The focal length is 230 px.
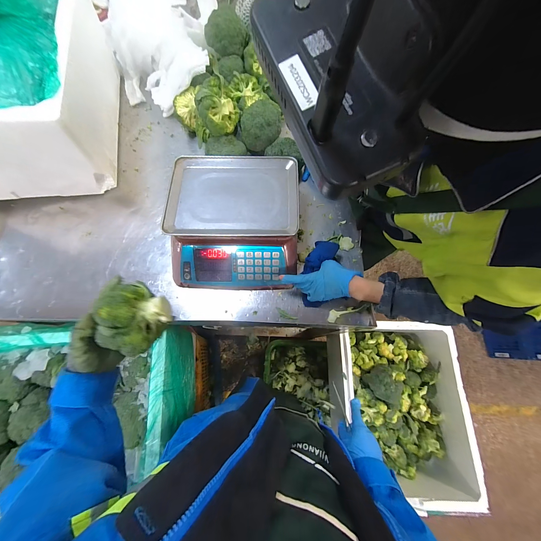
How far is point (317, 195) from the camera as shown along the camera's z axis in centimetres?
70.5

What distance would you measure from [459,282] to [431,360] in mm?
733

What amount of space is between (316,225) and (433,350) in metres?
0.707

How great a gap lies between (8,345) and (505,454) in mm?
2030

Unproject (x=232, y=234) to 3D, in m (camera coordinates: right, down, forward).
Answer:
(-0.094, -0.087, 0.561)

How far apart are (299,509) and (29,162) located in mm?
891

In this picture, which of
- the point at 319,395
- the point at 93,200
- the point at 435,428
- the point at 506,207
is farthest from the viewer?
the point at 319,395

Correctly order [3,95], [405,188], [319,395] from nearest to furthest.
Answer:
1. [405,188]
2. [3,95]
3. [319,395]

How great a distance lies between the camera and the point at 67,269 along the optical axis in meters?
0.631

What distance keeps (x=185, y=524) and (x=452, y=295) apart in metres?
0.443

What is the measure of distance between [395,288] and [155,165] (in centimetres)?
77.4

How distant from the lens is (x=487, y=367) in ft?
4.160

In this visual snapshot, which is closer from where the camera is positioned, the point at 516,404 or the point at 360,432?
the point at 360,432

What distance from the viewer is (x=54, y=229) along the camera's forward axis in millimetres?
660

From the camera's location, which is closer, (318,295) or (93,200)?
(318,295)

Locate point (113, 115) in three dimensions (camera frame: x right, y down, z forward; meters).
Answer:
(-0.510, -0.504, 0.747)

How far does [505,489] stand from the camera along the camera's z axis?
1.101 metres

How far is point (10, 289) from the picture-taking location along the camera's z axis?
60.5cm

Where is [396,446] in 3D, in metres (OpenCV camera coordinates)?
(0.452, 0.633, 0.827)

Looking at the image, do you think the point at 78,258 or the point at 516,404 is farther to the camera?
the point at 516,404

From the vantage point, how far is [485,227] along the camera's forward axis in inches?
10.54

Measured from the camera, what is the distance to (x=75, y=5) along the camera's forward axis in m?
0.585

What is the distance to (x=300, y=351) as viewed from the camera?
1180mm
